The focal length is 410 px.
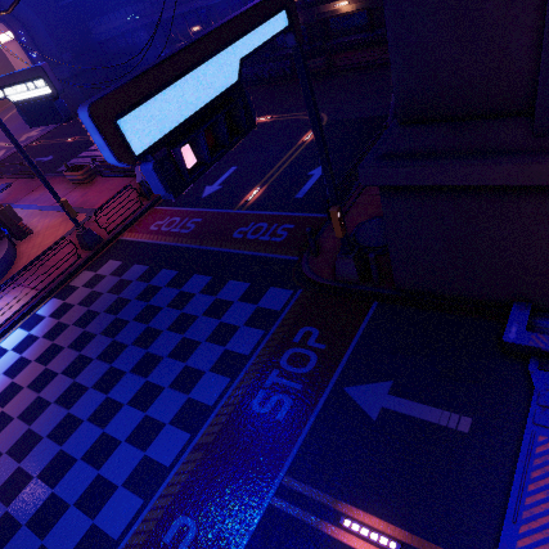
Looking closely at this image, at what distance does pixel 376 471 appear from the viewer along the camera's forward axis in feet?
26.3

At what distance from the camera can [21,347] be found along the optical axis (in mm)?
15974

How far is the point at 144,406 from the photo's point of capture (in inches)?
453

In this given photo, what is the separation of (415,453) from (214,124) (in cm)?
738

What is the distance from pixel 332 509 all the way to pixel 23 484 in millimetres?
8511

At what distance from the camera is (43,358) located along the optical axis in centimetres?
1497

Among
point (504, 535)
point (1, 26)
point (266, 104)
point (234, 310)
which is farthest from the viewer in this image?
point (1, 26)

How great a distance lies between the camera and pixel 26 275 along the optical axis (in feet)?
66.7

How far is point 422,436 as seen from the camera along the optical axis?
826 centimetres

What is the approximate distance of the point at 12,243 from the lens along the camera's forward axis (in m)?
23.6

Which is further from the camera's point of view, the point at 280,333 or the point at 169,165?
the point at 280,333

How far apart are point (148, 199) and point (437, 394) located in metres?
18.3

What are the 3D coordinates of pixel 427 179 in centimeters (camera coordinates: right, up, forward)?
(316, 190, 860)

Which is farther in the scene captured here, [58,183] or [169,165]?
[58,183]

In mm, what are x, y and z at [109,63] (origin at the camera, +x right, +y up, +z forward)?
(-16881, 21376, 46076)

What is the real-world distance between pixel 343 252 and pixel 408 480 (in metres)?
6.58

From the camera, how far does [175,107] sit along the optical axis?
671cm

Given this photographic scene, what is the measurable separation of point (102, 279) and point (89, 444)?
8.52m

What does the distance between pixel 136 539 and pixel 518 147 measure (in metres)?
11.0

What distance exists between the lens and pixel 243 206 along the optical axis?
1902 centimetres

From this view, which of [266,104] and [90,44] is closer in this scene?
[266,104]

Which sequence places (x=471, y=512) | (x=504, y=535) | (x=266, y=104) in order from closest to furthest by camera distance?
(x=504, y=535), (x=471, y=512), (x=266, y=104)

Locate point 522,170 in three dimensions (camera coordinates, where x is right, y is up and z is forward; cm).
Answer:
(449, 183, 750)
